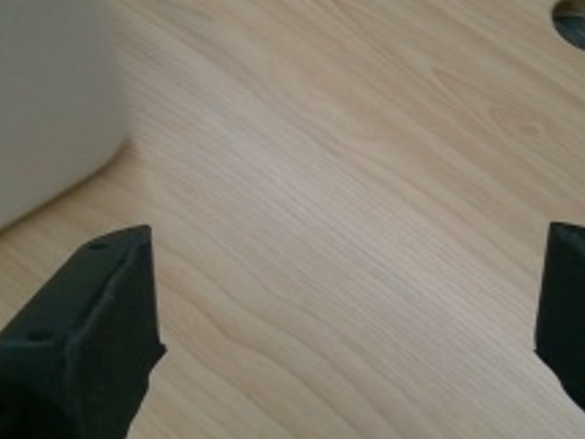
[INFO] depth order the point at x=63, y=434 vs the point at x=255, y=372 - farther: The point at x=255, y=372
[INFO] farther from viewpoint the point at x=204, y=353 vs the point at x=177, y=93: The point at x=177, y=93
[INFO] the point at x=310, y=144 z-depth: 0.302 m
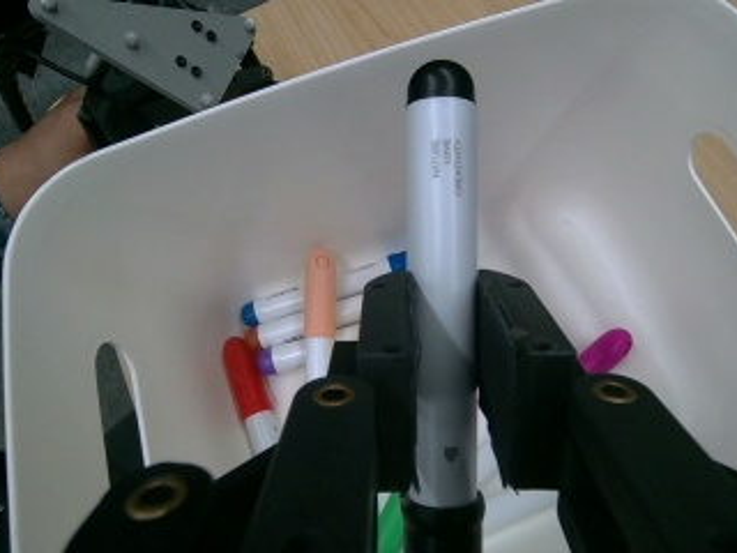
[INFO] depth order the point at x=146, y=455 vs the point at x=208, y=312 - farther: The point at x=208, y=312
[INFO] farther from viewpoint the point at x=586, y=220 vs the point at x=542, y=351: The point at x=586, y=220
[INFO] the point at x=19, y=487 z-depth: 0.140 m
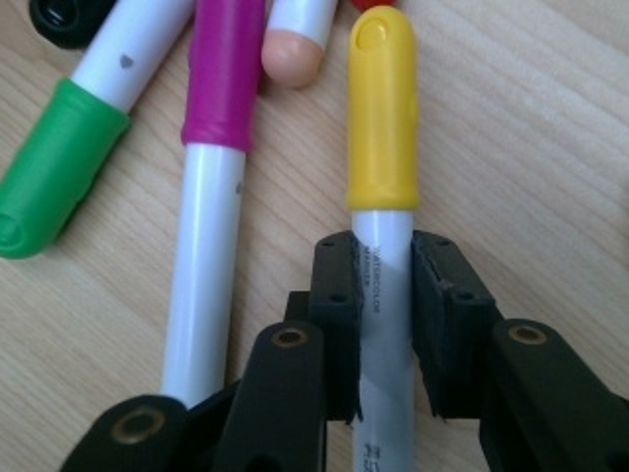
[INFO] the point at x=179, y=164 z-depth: 0.118 m
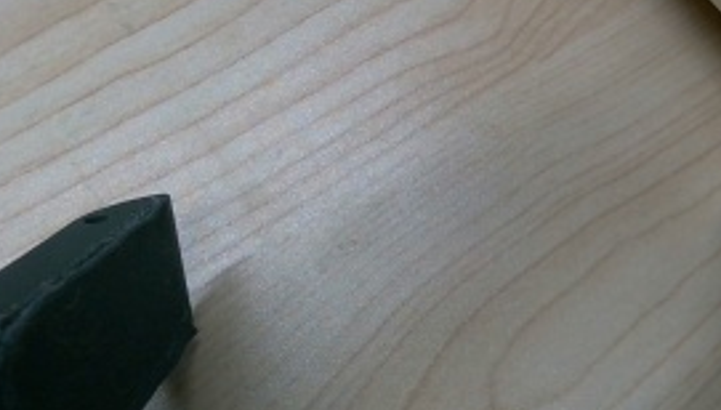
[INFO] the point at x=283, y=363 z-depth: 0.096 m
